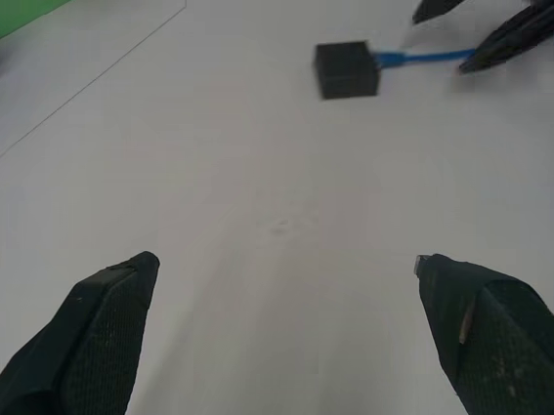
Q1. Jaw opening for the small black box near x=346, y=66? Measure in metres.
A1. 0.046 m

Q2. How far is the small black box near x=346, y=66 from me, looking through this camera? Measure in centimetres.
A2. 29.6 cm

